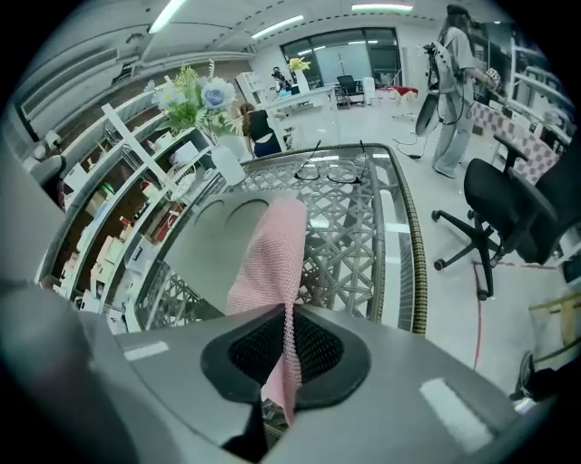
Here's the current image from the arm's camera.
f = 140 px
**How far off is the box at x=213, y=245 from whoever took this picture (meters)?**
0.190

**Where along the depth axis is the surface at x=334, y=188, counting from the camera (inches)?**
10.2

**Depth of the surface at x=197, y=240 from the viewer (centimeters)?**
21.1

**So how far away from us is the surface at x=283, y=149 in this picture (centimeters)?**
126.7

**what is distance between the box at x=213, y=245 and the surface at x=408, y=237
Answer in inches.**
11.1

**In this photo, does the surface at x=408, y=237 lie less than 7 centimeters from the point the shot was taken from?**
no

